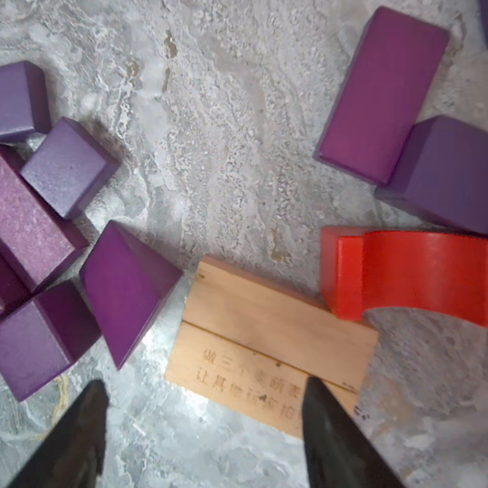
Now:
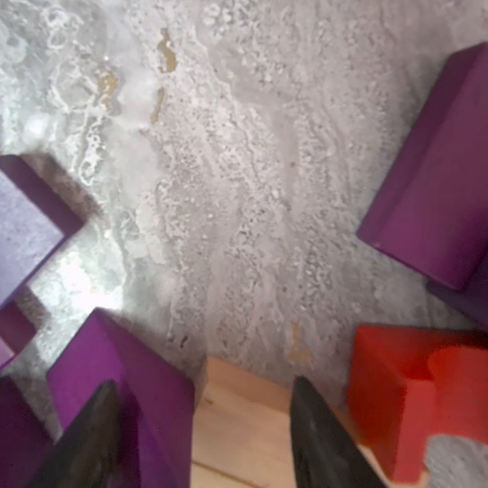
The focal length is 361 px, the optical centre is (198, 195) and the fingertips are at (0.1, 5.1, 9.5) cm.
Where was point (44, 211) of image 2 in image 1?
[95, 149]
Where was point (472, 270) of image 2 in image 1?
[394, 168]
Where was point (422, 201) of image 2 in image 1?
[349, 119]
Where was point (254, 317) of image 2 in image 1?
[243, 227]
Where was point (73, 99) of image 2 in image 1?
[112, 81]
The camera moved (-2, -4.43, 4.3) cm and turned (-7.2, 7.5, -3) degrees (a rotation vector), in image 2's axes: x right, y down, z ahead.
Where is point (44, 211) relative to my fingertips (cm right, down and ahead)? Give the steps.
Match in image 1: (95, 149)
Lens distortion: small
With the camera's turn undone = (95, 149) rotated by (7.2, -7.5, 3) degrees = (42, 91)
Shift in y = 91 - 211 = -120 px
Pixels from centre = 91 - 195 = -104 px
Depth = (focal length · move down - pixels from centre · move ahead) / shift = (361 · (-4.43) - (-104) · 4.3) / (-120) = (-1599.23 - (-447.2)) / (-120) = -1152.03 / (-120) = 9.6 cm
Right of the camera = (x - centre x) · depth / focal length = (44 - 198) · 9.6 / 361 = -4.1 cm
Down from the camera = (y - centre y) · depth / focal length = (211 - 195) · 9.6 / 361 = 0.4 cm
Offset = (right, down, depth) - fingertips = (-4.1, 0.4, 9.6) - (0.1, 5.1, 9.5) = (-4.2, -4.7, 0.1) cm
Between the fingers? no
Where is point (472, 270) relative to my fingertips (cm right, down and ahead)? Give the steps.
Match in image 1: (394, 168)
Lens distortion: small
With the camera's turn undone = (394, 168) rotated by (7.2, -7.5, 3) degrees = (341, 133)
Shift in y = 133 - 270 = -137 px
Pixels from centre = 133 - 195 = -62 px
Depth = (focal length · move down - pixels from centre · move ahead) / shift = (361 · (-4.43) - (-62) · 4.3) / (-137) = (-1599.23 - (-266.6)) / (-137) = -1332.63 / (-137) = 9.7 cm
Right of the camera = (x - centre x) · depth / focal length = (472 - 198) · 9.7 / 361 = 7.4 cm
Down from the camera = (y - centre y) · depth / focal length = (270 - 195) · 9.7 / 361 = 2.0 cm
Offset = (right, down, depth) - fingertips = (7.4, 2.0, 9.7) - (0.1, 5.1, 9.5) = (7.3, -3.1, 0.2) cm
Between the fingers? no
